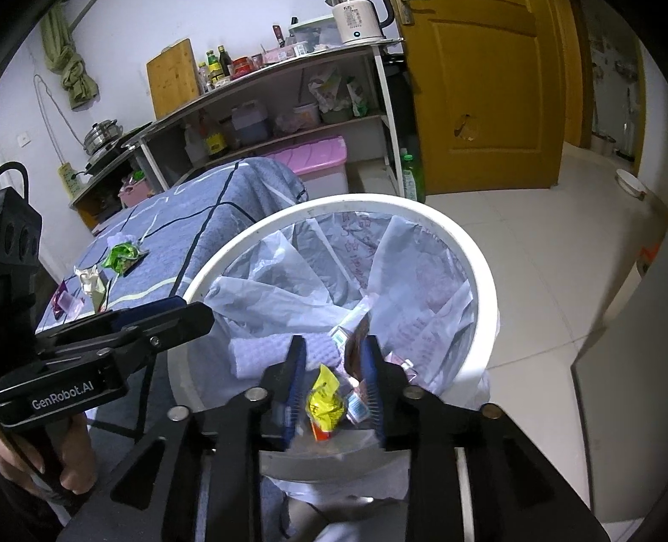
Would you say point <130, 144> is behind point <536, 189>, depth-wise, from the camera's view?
no
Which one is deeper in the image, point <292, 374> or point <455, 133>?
point <455, 133>
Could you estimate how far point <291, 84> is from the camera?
105.4 centimeters
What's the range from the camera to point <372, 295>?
30.5 centimeters
